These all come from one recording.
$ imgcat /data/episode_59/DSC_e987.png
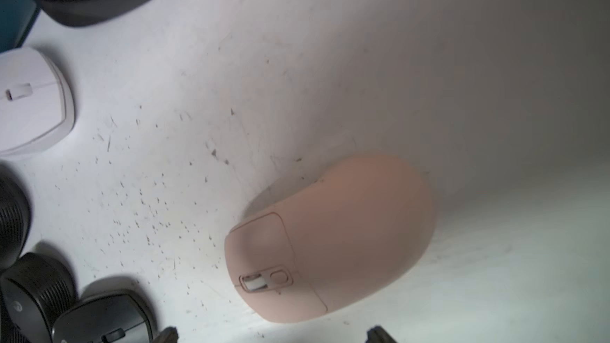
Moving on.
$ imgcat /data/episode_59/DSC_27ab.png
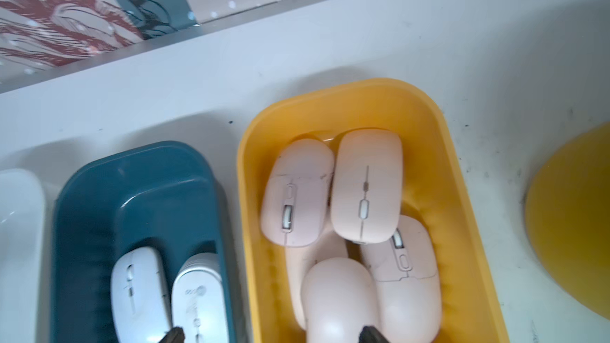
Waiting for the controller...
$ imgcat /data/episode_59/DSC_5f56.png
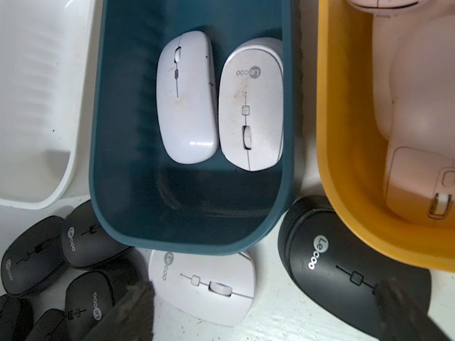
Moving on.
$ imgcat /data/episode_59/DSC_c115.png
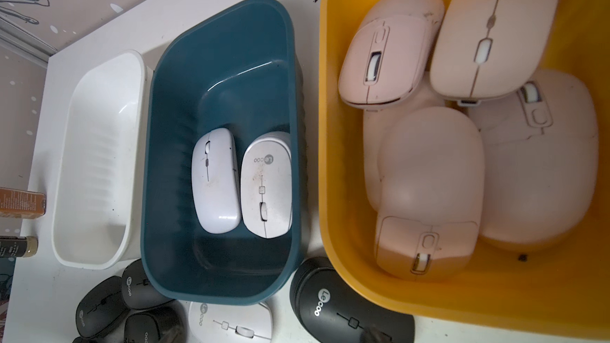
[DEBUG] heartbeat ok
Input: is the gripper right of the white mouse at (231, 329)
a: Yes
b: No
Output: a: Yes
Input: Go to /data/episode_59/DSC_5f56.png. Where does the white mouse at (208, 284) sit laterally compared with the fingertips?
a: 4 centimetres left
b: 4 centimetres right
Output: a: 4 centimetres left
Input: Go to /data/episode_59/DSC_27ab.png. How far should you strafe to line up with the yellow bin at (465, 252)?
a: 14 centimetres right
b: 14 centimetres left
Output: a: 14 centimetres right
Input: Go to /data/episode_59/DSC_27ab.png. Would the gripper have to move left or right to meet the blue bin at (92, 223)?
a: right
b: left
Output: b: left
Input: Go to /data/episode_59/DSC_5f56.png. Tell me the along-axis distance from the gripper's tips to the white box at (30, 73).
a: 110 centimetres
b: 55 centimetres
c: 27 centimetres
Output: c: 27 centimetres
